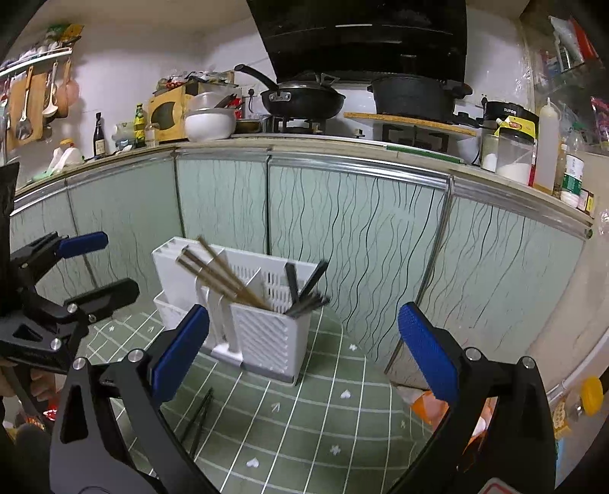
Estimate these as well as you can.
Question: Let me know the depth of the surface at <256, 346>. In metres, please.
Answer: 0.283 metres.

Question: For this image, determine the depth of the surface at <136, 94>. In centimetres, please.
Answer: 87.1 centimetres.

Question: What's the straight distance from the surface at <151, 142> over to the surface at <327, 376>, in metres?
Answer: 1.275 metres.

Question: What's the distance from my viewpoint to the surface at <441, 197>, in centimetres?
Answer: 42.1 centimetres.

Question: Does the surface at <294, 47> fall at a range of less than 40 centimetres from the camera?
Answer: No.

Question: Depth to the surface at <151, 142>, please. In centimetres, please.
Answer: 95.5 centimetres.

